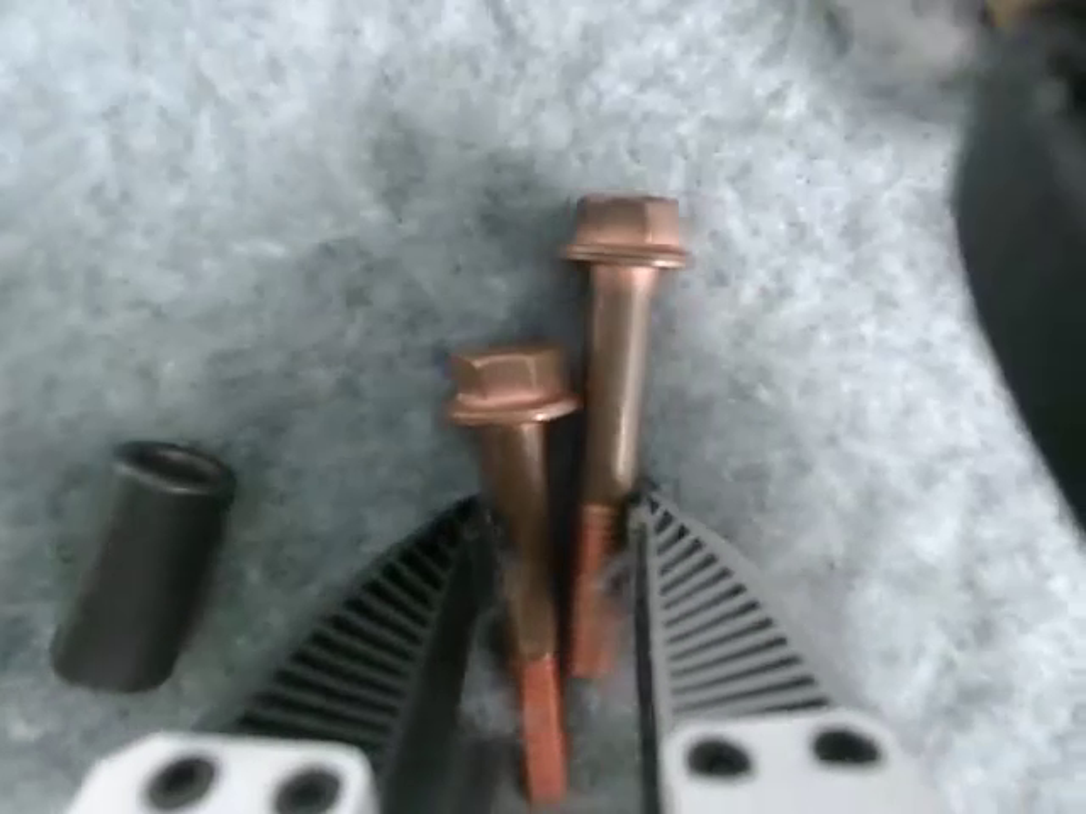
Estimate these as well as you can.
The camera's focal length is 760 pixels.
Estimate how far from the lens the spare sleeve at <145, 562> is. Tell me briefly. Close to 4.2 inches.
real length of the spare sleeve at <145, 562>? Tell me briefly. It's about 1.4 inches long.
